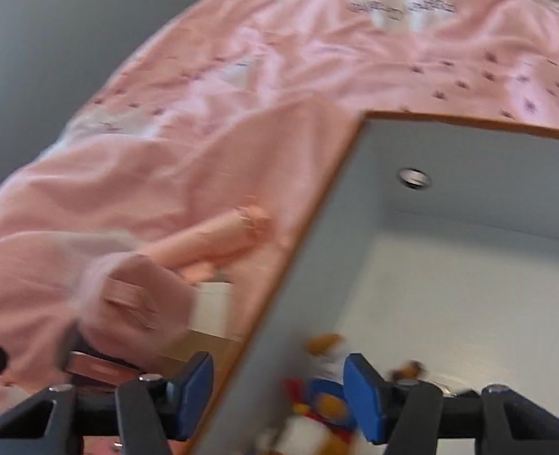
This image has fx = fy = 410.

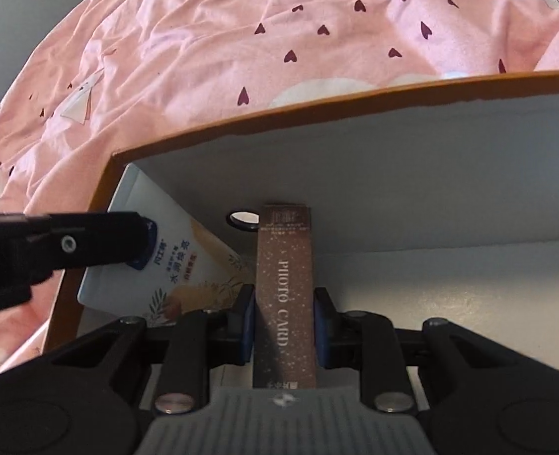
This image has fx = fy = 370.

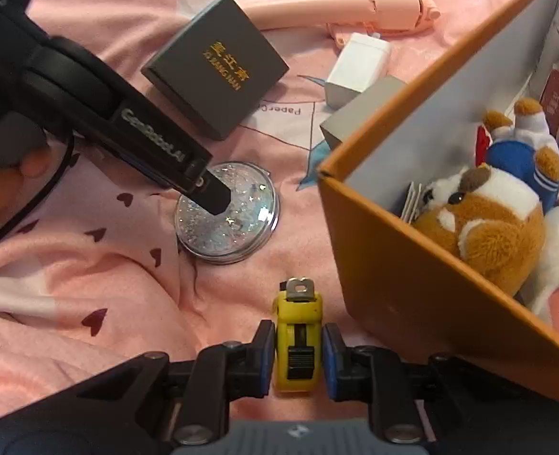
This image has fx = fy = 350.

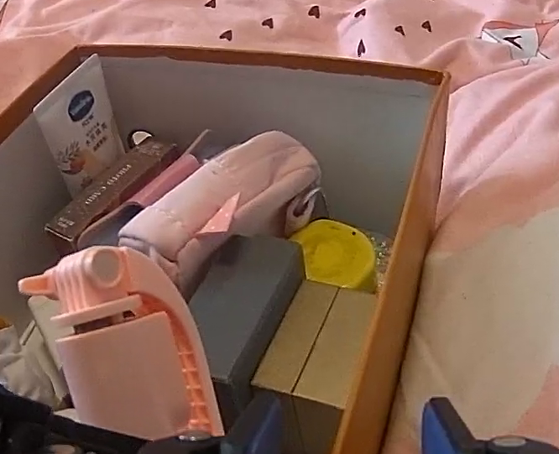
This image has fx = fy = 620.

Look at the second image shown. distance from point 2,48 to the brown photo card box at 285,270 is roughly 179.9 cm
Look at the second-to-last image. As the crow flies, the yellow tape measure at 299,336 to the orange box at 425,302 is 5.5 cm.
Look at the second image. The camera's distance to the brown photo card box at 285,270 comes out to 14.0 cm.
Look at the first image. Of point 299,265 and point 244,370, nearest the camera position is point 244,370.
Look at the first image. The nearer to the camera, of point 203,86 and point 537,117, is point 537,117.
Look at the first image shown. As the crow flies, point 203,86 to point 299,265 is 43.6 cm.
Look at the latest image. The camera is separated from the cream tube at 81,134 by 34.1 cm.
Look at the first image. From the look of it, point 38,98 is 138.2 cm from the camera.
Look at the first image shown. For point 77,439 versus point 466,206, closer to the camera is point 77,439.
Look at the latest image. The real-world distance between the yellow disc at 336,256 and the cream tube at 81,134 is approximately 15.7 cm.
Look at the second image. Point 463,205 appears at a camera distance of 14.5 cm.
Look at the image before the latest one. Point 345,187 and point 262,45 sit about 18.8 cm from each other.
